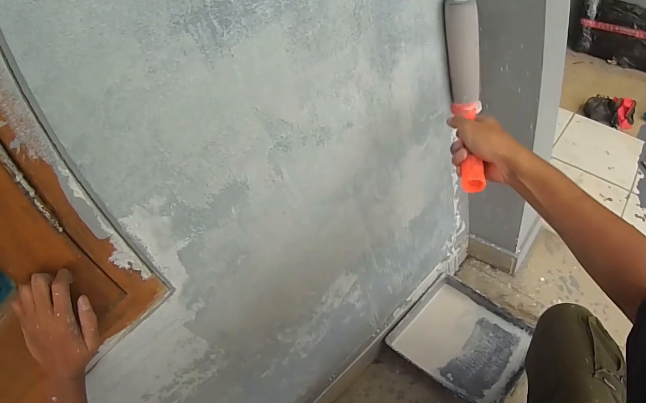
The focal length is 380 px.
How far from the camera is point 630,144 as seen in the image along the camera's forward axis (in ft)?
4.127

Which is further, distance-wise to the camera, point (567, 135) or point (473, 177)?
point (567, 135)

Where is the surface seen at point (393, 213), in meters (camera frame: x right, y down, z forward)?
(0.139, 0.025, 0.747)

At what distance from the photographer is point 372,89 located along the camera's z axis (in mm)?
559

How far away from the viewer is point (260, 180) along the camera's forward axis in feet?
1.631

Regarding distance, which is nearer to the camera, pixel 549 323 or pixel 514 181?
pixel 514 181

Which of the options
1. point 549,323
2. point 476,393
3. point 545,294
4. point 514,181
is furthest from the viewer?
point 545,294

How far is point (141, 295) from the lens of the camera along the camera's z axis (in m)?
0.438

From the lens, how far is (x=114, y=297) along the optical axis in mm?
406

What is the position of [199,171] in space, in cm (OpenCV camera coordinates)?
(-14.6, -3.3, 43.1)

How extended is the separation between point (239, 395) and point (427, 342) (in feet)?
1.730

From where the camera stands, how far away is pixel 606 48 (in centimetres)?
167.4

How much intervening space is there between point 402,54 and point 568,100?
1.500 metres

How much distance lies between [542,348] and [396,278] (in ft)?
1.270

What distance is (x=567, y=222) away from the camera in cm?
37.4

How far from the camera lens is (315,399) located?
0.867 meters

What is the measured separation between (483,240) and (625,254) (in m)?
0.714

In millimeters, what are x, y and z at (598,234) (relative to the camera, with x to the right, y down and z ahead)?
(306, 43, 344)

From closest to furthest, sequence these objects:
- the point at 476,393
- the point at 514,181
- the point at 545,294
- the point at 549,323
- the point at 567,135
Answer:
the point at 514,181, the point at 549,323, the point at 476,393, the point at 545,294, the point at 567,135

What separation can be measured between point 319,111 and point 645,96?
1.886 m

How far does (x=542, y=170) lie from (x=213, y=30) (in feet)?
1.325

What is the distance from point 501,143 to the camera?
42.9cm

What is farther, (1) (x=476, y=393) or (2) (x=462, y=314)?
(2) (x=462, y=314)
